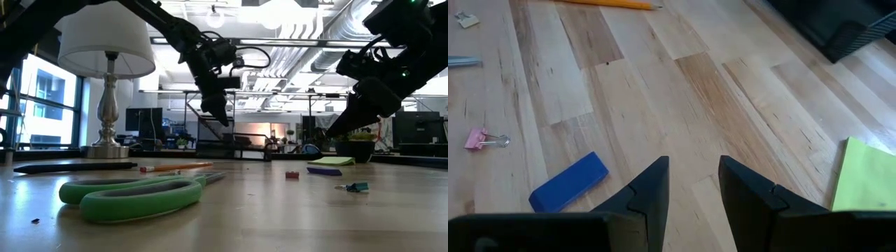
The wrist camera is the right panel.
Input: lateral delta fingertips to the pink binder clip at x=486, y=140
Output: left: 15.0 centimeters
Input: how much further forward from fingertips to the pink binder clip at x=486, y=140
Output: ~5.5 centimeters
